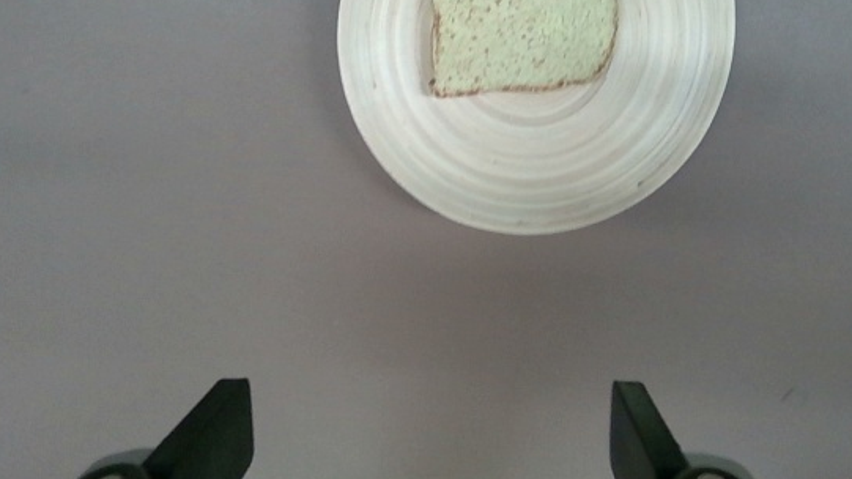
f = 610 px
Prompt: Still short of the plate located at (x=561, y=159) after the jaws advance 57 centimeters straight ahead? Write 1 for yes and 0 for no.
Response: 0

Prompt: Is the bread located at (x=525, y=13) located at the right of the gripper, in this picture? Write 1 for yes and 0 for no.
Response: 1

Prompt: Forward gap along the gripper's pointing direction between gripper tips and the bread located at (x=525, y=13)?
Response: around 31.6 centimeters

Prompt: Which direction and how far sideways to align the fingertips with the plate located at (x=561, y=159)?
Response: right by 8.6 centimeters

